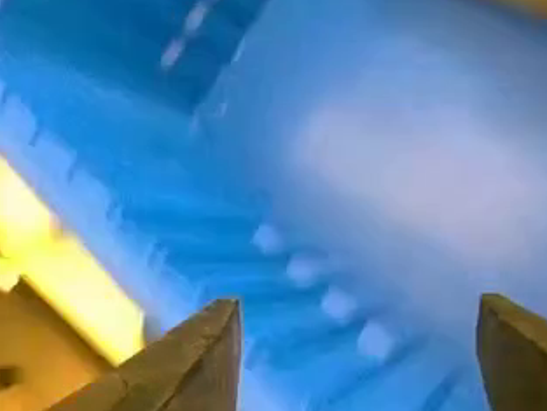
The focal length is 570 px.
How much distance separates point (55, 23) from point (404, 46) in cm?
22.4

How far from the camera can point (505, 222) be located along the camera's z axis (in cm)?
35.2

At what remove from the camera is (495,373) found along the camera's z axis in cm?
9.2

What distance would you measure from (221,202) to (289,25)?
155 millimetres

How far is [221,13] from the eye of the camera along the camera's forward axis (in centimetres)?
41.1

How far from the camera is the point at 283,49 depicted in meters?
0.435

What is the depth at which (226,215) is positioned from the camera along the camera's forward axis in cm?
36.2

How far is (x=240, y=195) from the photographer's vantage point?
1.366 feet

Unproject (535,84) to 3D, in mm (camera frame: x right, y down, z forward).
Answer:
(167, -77, 351)

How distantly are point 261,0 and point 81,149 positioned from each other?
0.211m

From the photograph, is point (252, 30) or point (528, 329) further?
point (252, 30)

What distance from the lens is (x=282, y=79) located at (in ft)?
1.419

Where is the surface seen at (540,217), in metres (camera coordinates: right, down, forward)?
(0.167, 0.008, 0.343)

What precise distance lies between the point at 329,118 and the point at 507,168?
130 mm

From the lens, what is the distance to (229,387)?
3.75 inches

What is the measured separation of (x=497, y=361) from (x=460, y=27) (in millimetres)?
333

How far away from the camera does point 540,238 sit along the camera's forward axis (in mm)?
342

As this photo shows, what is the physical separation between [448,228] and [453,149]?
0.053m

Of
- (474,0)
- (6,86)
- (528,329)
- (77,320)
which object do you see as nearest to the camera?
(528,329)

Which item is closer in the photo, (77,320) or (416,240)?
(416,240)

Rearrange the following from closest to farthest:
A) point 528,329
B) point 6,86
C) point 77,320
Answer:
point 528,329 < point 6,86 < point 77,320

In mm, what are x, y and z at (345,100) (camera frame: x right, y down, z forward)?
(53, -76, 409)

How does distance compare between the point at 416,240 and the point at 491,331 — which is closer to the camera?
the point at 491,331
